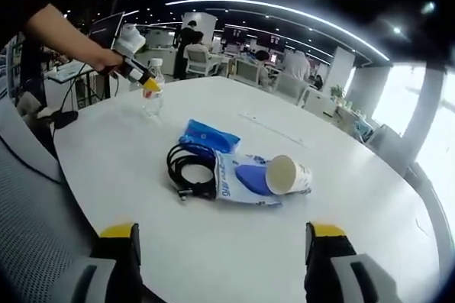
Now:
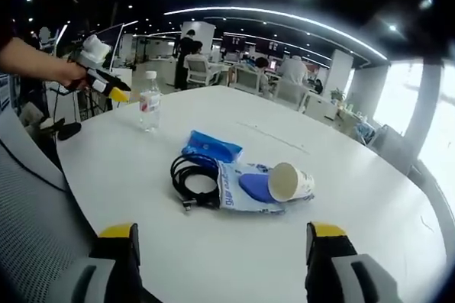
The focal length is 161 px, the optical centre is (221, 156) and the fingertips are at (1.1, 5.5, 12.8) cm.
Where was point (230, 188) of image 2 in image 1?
[227, 178]
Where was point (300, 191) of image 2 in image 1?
[298, 185]
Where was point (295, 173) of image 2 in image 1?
[294, 166]
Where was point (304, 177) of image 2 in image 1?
[302, 170]
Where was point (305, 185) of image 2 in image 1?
[303, 179]
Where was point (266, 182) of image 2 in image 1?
[264, 174]
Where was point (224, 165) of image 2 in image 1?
[221, 155]
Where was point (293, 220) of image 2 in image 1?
[290, 214]
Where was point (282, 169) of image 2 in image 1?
[280, 161]
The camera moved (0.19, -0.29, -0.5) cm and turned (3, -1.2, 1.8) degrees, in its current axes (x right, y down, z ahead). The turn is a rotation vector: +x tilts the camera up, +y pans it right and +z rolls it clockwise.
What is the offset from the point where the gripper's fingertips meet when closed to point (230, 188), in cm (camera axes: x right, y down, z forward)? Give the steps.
Same point in image 1: (227, 178)
Lens distortion: small
Without the rotation = (227, 178) rotated by (-3, 1.2, -1.8) degrees = (231, 186)
Shift in y = 186 - 188 = -2 px, too small to triangulate
Depth by eye: about 28.4 cm
Right of the camera = (x - centre x) * depth / focal length = (230 - 221) * 28.4 / 161 = 1.6 cm
Down from the camera = (y - centre y) * depth / focal length = (188 - 156) * 28.4 / 161 = 5.6 cm
From the fingertips = (right, down, depth) - fingertips = (1.6, 5.6, 28.4) - (1.1, 5.5, 12.8) = (0.5, 0.1, 15.6) cm
Between the fingers? no
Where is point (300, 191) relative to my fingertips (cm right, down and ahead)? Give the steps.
Same point in image 1: (298, 185)
Lens distortion: too large to triangulate
Depth by eye: about 26.2 cm
Right of the camera: about 14.2 cm
Down from the camera: about 6.5 cm
From the fingertips = (right, down, depth) - fingertips = (14.2, 6.5, 26.2) - (1.1, 5.5, 12.8) = (13.1, 1.0, 13.4) cm
Between the fingers? no
